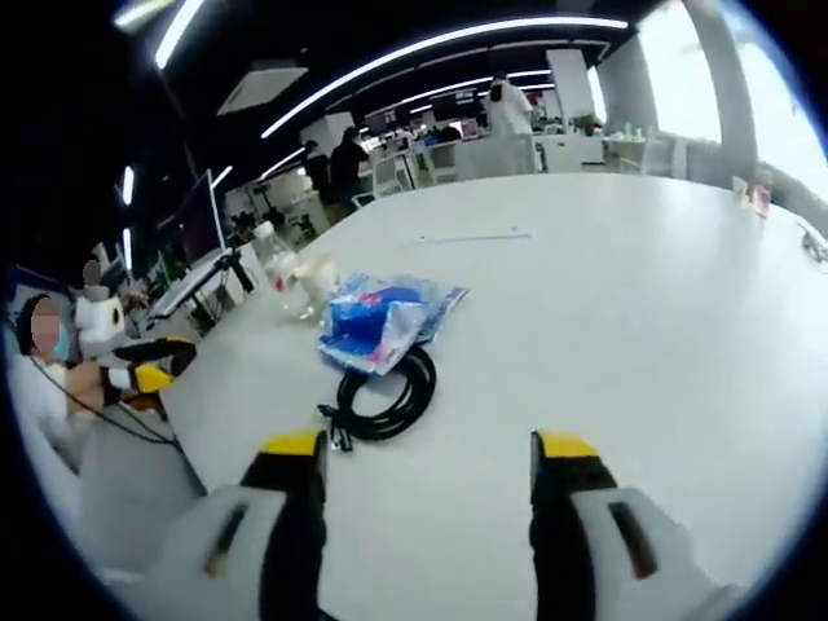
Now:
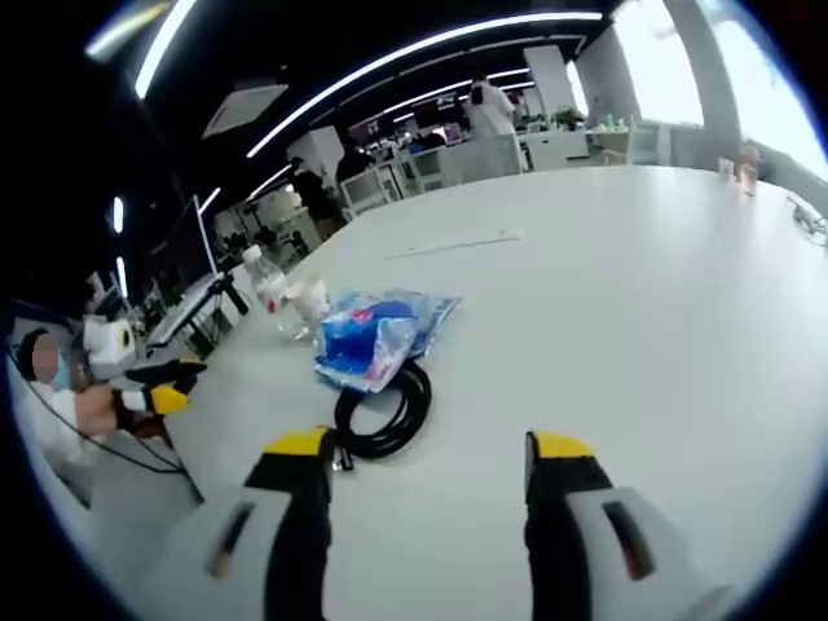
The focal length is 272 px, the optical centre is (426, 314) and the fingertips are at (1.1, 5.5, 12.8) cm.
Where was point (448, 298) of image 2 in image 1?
[458, 287]
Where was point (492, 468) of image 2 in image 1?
[494, 458]
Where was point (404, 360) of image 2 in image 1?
[411, 344]
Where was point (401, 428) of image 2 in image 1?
[404, 412]
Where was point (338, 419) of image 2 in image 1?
[340, 399]
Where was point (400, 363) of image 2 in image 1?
[407, 348]
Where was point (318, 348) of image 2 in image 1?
[325, 328]
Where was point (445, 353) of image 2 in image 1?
[451, 341]
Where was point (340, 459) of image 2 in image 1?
[340, 440]
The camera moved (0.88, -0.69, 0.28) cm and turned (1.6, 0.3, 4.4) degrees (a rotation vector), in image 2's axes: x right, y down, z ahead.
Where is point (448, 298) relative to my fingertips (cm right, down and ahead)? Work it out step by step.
Same point in image 1: (458, 287)
Lens distortion: small
With the camera's turn undone = (458, 287) rotated by (-1.6, -0.3, -4.4) degrees = (455, 292)
Shift in x = 455 - 448 = 7 px, too small to triangulate
Depth by eye ~ 34.8 cm
Right of the camera = (x - centre x) * depth / focal length = (448 - 426) * 34.8 / 272 = 2.8 cm
Down from the camera = (y - centre y) * depth / focal length = (298 - 314) * 34.8 / 272 = -2.0 cm
From the fingertips = (right, down, depth) - fingertips = (2.8, -2.0, 34.8) - (1.1, 5.5, 12.8) = (1.7, -7.5, 22.0) cm
Would closing now pinch that exact spot? no
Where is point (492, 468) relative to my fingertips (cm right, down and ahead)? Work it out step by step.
Same point in image 1: (494, 458)
Lens distortion: too large to triangulate
Depth by eye ~ 17.8 cm
Right of the camera ~ 5.0 cm
Down from the camera ~ 11.7 cm
From the fingertips = (right, down, depth) - fingertips = (5.0, 11.7, 17.8) - (1.1, 5.5, 12.8) = (3.9, 6.2, 5.0) cm
Would closing now pinch that exact spot? no
